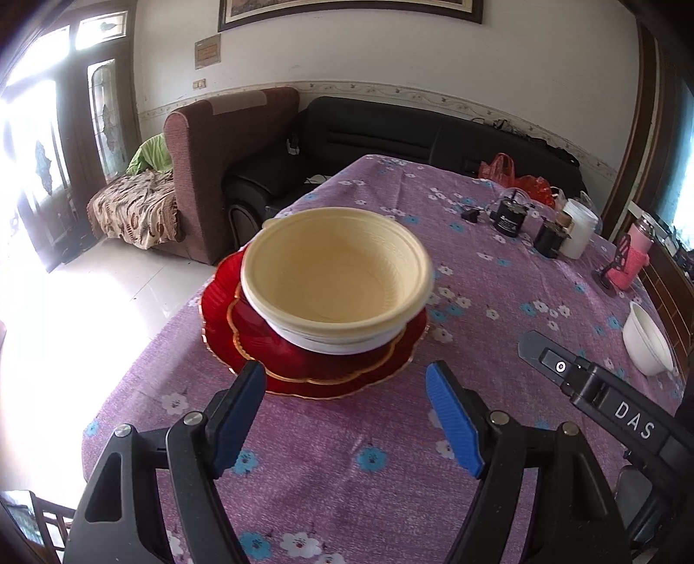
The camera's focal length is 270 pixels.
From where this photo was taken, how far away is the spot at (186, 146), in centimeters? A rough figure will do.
90 cm

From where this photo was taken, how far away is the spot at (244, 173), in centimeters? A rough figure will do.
119 cm

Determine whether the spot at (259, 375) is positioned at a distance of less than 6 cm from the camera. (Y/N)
N

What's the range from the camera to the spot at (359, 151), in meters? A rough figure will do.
1.39 m

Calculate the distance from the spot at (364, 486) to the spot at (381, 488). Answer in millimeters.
13 mm

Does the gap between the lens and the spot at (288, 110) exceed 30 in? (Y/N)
Y

